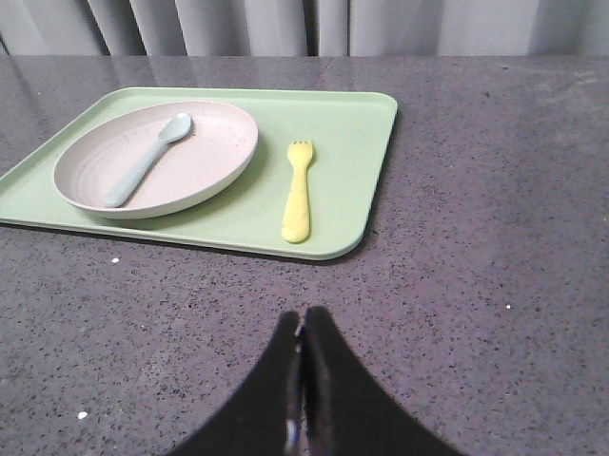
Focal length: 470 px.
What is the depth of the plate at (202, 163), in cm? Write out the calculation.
True size: about 18.8 cm
Edge pixels: (55, 186), (257, 135)
Size in pixels = sqrt((257 - 55)^2 + (186 - 135)^2) = 208 px
Distance from the camera = focal length * true size / size in pixels = 470 * 18.8 / 208 = 42.5 cm
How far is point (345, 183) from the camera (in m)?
0.424
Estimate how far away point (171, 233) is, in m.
0.395
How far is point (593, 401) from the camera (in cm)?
25.4
